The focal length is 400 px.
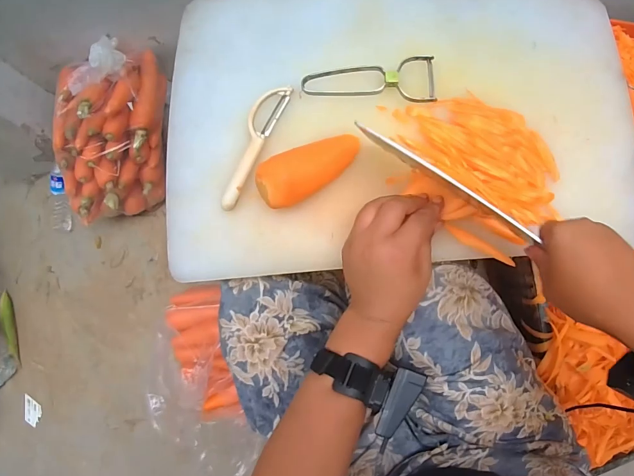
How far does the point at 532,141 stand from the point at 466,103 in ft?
0.264

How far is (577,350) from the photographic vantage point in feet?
1.623

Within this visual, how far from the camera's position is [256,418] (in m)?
0.414

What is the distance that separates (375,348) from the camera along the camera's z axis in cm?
33.4

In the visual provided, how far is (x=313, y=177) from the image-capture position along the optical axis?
0.375 meters

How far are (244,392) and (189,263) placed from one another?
6.06 inches

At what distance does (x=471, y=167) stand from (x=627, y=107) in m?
0.239

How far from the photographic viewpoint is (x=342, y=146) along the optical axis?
382mm

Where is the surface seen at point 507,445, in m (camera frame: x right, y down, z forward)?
(0.204, 0.231, 0.357)

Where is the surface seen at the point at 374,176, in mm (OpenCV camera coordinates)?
(56, -62, 391)

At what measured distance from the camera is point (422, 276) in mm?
345

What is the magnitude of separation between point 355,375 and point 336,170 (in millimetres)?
196

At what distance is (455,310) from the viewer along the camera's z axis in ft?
1.241

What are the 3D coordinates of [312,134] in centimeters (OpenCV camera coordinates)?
(-0.8, -10.8, 40.7)

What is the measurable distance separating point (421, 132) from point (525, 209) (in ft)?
0.443

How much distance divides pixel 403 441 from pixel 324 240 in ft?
0.796

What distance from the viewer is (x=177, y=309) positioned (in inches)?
26.22

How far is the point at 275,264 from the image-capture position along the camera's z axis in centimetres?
41.3
